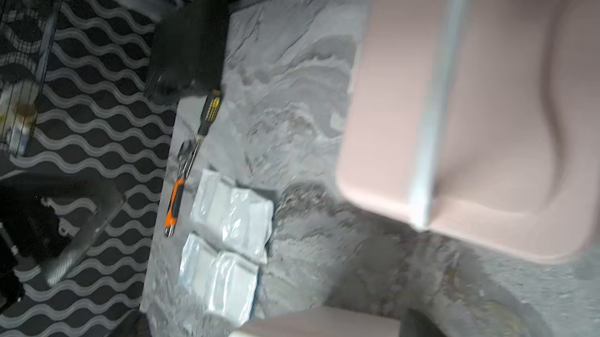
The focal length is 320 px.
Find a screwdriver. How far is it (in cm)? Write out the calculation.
Pixel: (213, 100)
Edges: (165, 233), (217, 89)
Apparent size = √((217 - 165)² + (233 - 89)²) = 153 px
Physical size ≈ 30.7 cm
Distance = focal length · physical size / apparent size = 320 · 30.7 / 153 = 64.2 cm
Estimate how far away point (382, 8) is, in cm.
25.0
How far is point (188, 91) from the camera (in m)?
0.651
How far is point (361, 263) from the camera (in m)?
0.389
